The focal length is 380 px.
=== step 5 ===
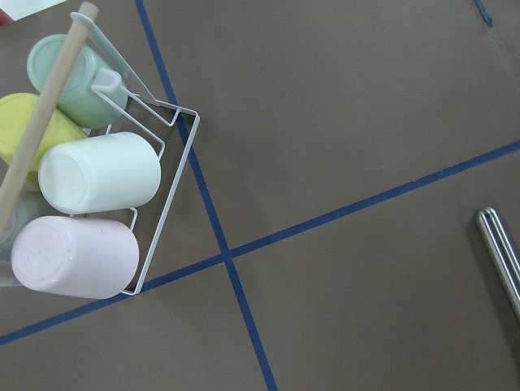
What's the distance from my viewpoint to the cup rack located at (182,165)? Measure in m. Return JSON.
{"estimate_m": 0.461}

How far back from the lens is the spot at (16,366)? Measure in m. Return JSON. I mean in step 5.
{"estimate_m": 0.435}

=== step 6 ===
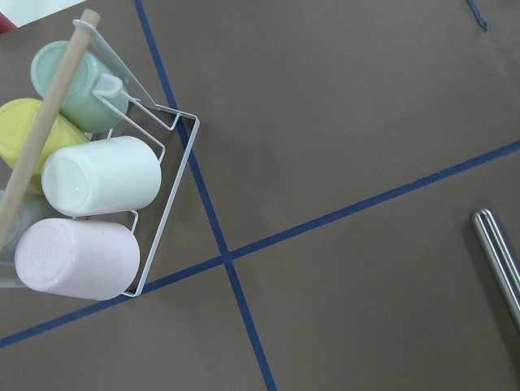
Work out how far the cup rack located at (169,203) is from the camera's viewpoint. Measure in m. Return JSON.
{"estimate_m": 0.462}

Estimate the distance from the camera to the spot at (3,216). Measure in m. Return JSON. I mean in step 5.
{"estimate_m": 0.282}

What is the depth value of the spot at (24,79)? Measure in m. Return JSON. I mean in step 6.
{"estimate_m": 0.507}

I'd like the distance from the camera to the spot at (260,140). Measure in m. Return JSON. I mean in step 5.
{"estimate_m": 0.461}

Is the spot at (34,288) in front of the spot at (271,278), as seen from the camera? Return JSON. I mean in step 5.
{"estimate": true}

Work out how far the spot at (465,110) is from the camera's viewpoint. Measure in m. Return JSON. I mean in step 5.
{"estimate_m": 0.450}

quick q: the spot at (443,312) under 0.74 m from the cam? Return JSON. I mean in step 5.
{"estimate": true}

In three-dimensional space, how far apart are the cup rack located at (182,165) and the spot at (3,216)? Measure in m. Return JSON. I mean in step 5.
{"estimate_m": 0.211}

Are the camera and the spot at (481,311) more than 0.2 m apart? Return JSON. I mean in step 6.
{"estimate": true}

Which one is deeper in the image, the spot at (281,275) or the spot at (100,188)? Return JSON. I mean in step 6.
{"estimate": "spot at (281,275)"}

